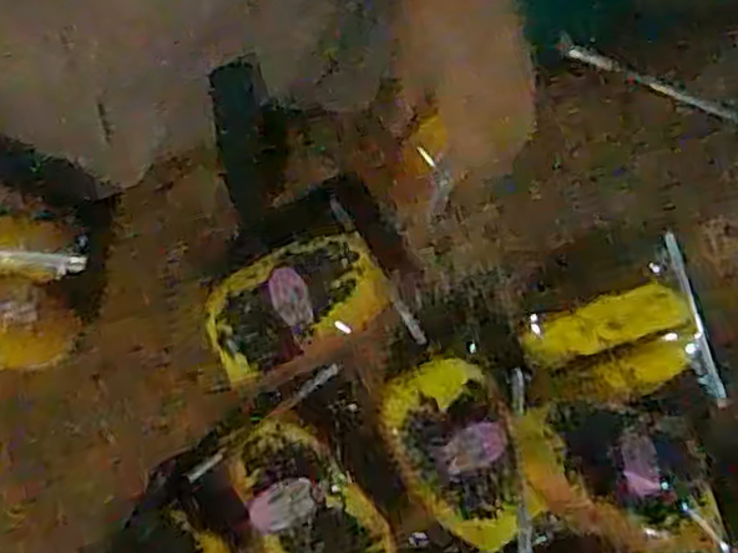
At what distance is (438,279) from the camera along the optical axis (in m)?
0.56

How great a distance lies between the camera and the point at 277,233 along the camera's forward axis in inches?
22.49

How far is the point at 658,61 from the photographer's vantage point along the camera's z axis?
0.58 m

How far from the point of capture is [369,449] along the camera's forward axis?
0.52 metres

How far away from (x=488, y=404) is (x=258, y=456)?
0.449 feet

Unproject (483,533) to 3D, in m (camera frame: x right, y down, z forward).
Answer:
(0.065, 0.142, 0.500)

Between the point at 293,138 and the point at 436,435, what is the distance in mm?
214

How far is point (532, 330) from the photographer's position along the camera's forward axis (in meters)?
0.52

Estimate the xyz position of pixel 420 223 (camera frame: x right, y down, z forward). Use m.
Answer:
(0.035, -0.037, 0.569)

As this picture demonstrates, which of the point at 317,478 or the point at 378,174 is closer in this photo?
the point at 317,478

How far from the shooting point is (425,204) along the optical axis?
571mm

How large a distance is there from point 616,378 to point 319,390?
0.18 meters

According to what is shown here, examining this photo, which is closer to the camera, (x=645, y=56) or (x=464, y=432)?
(x=464, y=432)

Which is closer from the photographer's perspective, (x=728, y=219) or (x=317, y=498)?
(x=317, y=498)

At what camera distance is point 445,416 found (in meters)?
0.52

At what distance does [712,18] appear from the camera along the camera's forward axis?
0.58 m

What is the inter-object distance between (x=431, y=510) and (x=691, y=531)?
14.1 centimetres

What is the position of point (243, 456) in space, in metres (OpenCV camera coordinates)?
(-0.072, 0.102, 0.512)

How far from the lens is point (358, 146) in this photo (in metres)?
0.57

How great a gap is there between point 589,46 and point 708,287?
0.18 metres

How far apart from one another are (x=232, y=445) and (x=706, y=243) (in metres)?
0.33
